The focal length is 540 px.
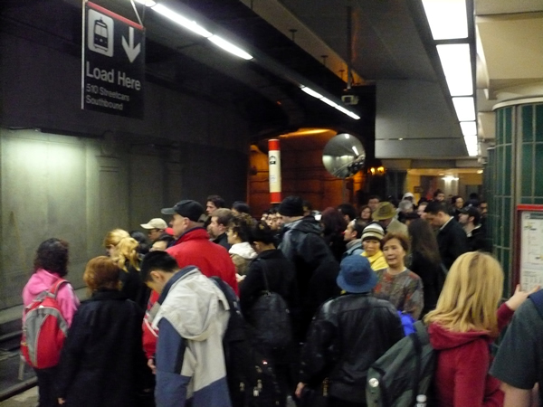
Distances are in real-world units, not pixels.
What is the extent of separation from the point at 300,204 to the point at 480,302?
2.85m

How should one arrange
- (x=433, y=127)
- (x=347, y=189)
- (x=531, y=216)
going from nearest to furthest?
(x=531, y=216)
(x=433, y=127)
(x=347, y=189)

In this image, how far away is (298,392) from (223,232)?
234cm

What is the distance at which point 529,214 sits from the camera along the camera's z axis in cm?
405

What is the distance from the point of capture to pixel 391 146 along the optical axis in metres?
10.9

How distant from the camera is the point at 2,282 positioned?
23.4 ft

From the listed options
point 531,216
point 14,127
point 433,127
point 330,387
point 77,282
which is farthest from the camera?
point 433,127

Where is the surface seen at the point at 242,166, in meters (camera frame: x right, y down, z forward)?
(-0.85, -1.09, 16.08)

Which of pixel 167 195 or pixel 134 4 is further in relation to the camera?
pixel 167 195

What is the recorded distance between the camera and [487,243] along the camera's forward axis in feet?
23.9

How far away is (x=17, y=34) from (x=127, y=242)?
434cm

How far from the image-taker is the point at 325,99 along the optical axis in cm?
987

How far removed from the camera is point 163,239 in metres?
4.92

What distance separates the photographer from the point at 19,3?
7.06 m

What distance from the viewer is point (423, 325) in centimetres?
244

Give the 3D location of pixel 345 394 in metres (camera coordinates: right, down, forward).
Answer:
(0.39, 1.01, 2.86)

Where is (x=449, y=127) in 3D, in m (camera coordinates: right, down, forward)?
(3.48, -1.50, 10.59)

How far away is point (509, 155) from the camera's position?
4543 mm

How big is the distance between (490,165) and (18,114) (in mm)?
8997

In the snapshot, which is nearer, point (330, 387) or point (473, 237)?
point (330, 387)

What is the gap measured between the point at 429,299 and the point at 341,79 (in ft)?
34.2

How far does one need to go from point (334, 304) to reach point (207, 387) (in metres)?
0.79

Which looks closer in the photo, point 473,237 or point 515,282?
point 515,282
